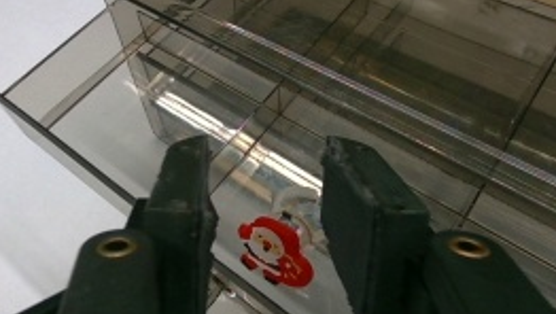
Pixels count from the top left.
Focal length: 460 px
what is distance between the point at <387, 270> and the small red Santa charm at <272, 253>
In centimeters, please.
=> 6.1cm
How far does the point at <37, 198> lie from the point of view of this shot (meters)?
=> 0.236m
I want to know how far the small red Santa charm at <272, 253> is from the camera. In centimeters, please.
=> 13.5cm
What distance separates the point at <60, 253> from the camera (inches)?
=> 8.6in
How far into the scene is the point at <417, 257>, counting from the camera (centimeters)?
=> 7.8cm
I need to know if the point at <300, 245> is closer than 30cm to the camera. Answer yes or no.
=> yes
